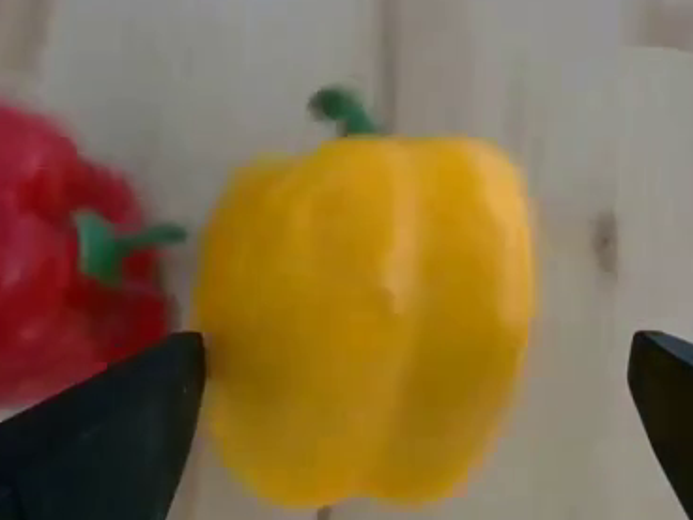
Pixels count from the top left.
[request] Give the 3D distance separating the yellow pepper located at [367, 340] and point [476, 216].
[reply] about 0.030 meters
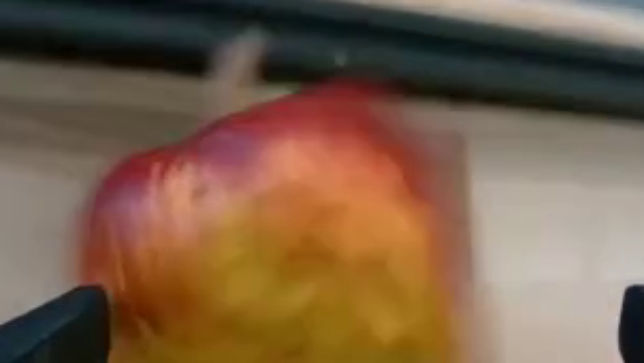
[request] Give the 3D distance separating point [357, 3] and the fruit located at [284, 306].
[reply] about 0.098 meters
